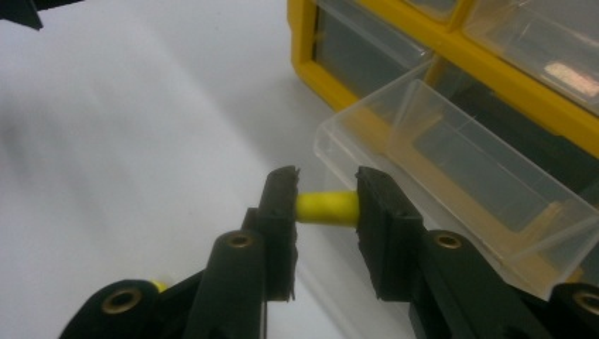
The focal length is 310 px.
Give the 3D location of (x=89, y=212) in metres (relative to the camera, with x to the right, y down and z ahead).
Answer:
(-0.160, 0.033, 0.233)

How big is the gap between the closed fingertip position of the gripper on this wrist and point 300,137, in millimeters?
174

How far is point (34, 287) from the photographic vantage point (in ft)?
0.666

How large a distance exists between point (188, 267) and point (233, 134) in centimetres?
12.1

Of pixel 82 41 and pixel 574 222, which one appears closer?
pixel 574 222

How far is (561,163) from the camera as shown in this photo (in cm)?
16.8

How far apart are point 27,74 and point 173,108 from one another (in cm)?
15.9

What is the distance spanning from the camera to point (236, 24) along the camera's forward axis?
1.222ft

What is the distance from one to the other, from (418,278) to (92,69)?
0.371 meters

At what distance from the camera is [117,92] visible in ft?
0.992

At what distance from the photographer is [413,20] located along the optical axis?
0.187 m

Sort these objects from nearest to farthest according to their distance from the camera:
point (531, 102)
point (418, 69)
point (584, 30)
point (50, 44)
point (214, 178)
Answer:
point (584, 30) < point (531, 102) < point (418, 69) < point (214, 178) < point (50, 44)

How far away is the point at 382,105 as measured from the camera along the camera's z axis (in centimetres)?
18.5

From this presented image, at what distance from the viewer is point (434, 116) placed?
0.621 ft

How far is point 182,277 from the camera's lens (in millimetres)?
211

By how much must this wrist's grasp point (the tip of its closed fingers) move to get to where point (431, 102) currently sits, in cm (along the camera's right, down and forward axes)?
(7.1, -4.7, 7.2)

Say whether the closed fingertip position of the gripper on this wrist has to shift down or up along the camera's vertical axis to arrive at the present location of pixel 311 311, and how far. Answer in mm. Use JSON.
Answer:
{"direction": "down", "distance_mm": 88}

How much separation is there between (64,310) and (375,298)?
0.204 m

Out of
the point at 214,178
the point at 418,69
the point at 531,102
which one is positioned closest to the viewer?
the point at 531,102

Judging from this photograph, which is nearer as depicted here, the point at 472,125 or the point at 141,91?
the point at 472,125

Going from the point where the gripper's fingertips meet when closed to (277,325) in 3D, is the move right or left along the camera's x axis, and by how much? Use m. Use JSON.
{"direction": "left", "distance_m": 0.023}

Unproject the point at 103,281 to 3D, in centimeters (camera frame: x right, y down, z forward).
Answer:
(-13.2, 7.6, 20.7)

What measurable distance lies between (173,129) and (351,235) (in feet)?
0.604

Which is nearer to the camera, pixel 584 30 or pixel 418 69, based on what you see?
pixel 584 30

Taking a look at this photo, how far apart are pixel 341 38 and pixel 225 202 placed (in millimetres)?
167

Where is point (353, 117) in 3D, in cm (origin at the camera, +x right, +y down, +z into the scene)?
(3.1, -2.9, 17.1)

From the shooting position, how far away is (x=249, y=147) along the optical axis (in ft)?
0.900
